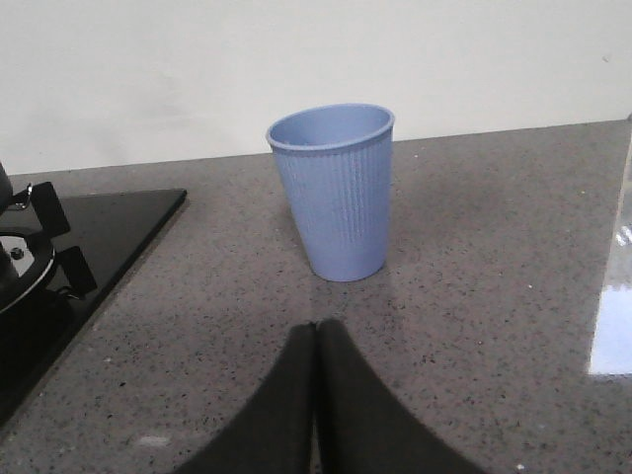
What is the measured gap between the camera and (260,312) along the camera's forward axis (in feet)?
1.048

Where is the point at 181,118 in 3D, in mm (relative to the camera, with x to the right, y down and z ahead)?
(-163, -128, 573)

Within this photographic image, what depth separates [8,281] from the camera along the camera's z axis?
1.218ft

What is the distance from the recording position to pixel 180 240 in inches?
16.66

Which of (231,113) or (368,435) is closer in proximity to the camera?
(368,435)

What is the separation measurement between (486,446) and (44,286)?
0.329 metres

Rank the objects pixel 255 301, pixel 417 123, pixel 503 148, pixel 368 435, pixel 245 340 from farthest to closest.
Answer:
pixel 417 123 > pixel 503 148 > pixel 255 301 > pixel 245 340 > pixel 368 435

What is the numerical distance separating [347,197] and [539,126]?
1.102ft

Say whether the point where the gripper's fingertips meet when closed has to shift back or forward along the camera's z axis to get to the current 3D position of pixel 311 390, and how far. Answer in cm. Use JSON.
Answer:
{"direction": "back", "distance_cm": 3.3}

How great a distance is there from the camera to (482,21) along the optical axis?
1.580 feet

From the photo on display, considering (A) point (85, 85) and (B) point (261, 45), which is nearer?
(B) point (261, 45)

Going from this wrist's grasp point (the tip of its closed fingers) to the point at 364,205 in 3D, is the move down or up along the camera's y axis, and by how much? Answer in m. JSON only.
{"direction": "up", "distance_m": 0.045}

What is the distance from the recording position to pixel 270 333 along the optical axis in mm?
300

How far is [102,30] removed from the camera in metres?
0.537

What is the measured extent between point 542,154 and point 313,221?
0.917ft

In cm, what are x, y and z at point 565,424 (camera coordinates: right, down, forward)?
(11.1, 8.9, 22.0)

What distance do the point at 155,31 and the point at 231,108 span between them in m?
0.112

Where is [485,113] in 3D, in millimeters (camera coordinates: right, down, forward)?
(179, -123, 526)

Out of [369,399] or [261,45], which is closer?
[369,399]

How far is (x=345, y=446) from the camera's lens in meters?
0.066

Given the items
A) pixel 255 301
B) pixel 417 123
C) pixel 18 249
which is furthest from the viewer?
pixel 417 123

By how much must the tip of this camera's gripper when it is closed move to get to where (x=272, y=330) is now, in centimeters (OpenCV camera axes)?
(-3.0, 3.3, 18.5)

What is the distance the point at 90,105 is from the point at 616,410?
0.592 metres

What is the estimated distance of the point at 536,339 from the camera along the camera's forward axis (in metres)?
0.266

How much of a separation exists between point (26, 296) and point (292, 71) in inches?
13.15

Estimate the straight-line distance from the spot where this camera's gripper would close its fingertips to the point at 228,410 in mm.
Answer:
158

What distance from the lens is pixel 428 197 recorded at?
0.427m
